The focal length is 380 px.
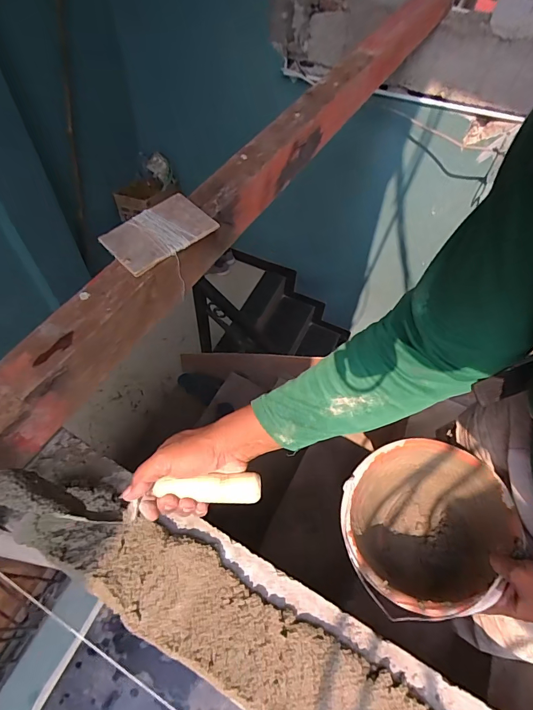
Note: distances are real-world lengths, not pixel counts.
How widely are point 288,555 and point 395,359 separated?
0.973 metres

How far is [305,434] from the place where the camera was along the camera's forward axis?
1.395ft

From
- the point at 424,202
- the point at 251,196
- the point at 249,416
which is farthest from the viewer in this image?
the point at 424,202

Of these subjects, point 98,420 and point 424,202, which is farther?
point 98,420

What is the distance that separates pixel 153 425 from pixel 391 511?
1984 mm

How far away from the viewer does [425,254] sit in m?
2.308

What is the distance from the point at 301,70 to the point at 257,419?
6.727 ft

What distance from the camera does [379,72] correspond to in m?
1.138

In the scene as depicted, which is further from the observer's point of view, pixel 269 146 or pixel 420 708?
pixel 269 146

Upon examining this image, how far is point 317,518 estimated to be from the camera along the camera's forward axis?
1.211 m

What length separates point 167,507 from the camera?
420 millimetres

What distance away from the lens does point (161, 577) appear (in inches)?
19.23

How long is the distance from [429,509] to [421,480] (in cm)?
5.4

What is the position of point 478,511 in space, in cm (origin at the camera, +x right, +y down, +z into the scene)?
(36.8, 27.1, 66.7)

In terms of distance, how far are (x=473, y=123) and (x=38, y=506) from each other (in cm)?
216.0

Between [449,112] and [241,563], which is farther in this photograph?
[449,112]

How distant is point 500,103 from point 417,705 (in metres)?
2.114

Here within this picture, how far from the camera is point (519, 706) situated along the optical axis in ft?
2.644

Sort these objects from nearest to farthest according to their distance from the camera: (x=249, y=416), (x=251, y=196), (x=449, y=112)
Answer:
(x=249, y=416)
(x=251, y=196)
(x=449, y=112)

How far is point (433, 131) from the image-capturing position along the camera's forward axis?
182.2cm

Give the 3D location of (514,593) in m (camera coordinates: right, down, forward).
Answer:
(0.302, 0.290, 0.468)

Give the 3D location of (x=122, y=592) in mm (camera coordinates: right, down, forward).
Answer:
(-178, 293, 474)

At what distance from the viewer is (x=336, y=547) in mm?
1165
